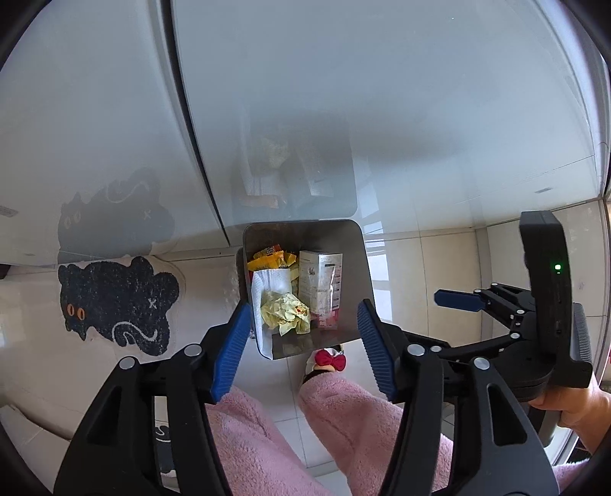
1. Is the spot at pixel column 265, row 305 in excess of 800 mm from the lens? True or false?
false
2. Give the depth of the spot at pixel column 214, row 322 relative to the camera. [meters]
Close to 0.64 m.
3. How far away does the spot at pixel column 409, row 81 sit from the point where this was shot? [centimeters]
That's 8 cm.
